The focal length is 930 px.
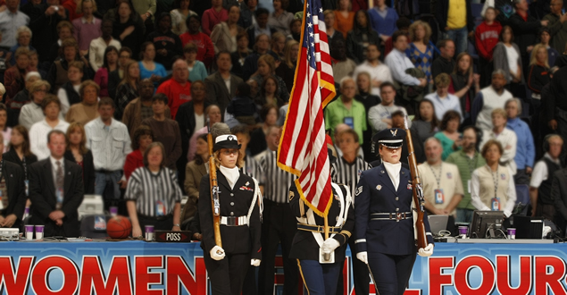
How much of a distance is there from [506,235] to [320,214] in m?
2.86

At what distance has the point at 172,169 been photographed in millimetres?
13430

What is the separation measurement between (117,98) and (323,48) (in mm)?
6098

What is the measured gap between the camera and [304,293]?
9.40 meters

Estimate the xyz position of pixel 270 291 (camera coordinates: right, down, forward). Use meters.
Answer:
(-0.14, 1.58, 10.13)

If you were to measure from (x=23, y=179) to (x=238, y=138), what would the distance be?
2840mm

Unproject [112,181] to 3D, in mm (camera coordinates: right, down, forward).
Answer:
(-2449, 494, 13305)

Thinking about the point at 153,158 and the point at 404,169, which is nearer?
the point at 404,169

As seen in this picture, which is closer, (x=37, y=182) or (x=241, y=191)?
(x=241, y=191)

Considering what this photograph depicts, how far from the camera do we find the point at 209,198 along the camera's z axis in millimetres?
9094

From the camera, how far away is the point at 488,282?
10273 millimetres

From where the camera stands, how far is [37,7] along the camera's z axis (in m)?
16.6

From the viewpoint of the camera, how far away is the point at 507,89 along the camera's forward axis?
57.3 feet

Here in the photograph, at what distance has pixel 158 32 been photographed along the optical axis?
16438mm

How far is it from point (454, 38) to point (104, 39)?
6795mm

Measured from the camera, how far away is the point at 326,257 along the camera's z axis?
29.1ft

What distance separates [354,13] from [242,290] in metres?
8.83

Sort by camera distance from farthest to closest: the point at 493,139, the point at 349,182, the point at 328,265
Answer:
the point at 493,139
the point at 349,182
the point at 328,265

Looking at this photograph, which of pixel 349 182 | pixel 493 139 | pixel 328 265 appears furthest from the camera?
pixel 493 139

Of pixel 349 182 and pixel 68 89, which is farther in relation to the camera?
pixel 68 89

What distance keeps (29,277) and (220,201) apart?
94.4 inches

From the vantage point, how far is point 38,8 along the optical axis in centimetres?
1656

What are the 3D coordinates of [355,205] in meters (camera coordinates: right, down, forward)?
(0.71, 0.56, 9.04)
